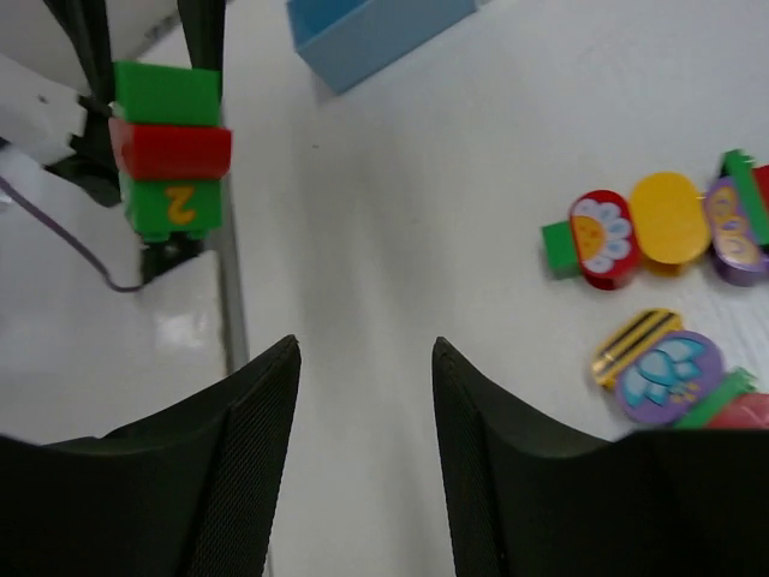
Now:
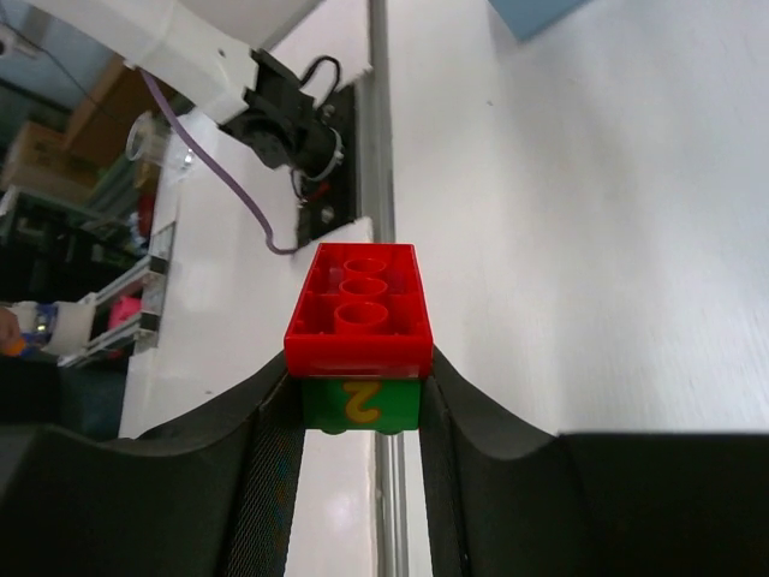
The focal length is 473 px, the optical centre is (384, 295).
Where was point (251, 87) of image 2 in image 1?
[78, 133]
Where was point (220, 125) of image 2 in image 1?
[44, 166]
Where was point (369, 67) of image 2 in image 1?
hidden
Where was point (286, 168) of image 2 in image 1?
[122, 208]
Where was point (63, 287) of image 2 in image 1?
out of view
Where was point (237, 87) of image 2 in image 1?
[61, 134]
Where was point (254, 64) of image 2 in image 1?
[81, 109]
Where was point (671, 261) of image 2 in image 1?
[461, 269]
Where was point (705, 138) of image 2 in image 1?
[476, 174]
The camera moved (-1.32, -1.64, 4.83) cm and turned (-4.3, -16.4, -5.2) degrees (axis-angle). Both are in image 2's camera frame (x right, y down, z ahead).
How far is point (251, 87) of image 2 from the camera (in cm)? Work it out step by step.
In image 1: (78, 133)
Lens distortion: small
Corrected for the turn = (78, 133) rotated by (4.3, 16.4, 5.2) degrees = (253, 96)
Disparity in y = 96 − 87 = 9 px, too small to triangulate
Depth by eye ≈ 43.5 cm
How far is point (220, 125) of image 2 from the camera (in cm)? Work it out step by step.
In image 1: (44, 166)
Lens distortion: small
Corrected for the turn = (44, 166) rotated by (4.3, 16.4, 5.2) degrees = (225, 126)
Disparity in x = 225 − 220 = 5 px, too small to triangulate
Depth by eye ≈ 46.3 cm
